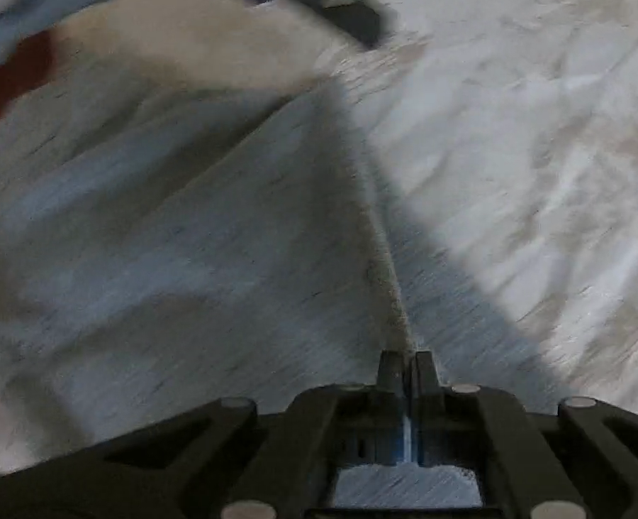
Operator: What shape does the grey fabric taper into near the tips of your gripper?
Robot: It tapers into a pointed, roughly triangular fold.
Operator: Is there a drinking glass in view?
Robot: No, there isn't.
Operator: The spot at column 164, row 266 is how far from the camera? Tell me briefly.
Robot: The spot at column 164, row 266 sits about 26.0 cm away.
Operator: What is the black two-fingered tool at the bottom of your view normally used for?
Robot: Gripping and holding objects
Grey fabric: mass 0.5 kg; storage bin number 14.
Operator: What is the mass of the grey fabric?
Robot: 0.5 kg
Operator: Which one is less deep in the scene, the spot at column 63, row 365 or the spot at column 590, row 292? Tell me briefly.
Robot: The spot at column 590, row 292 is the nearer one.
